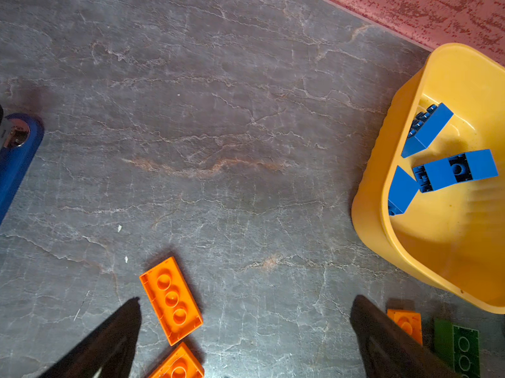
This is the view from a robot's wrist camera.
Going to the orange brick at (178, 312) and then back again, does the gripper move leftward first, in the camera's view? yes
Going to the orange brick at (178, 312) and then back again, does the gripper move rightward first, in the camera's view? no
